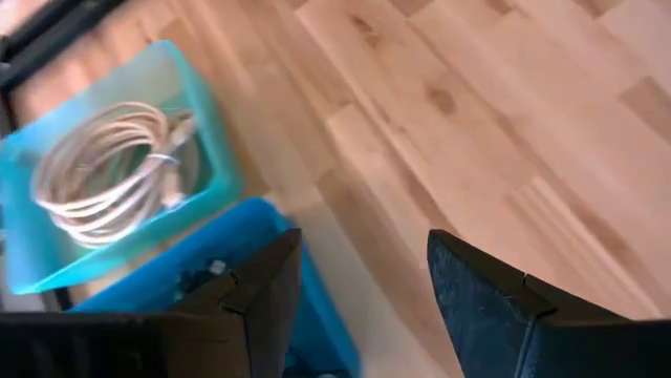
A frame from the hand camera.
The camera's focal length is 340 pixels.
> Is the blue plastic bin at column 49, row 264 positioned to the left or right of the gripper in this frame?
Left
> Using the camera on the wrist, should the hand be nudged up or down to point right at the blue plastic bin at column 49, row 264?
Down
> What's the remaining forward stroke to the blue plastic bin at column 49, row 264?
23.0 centimeters
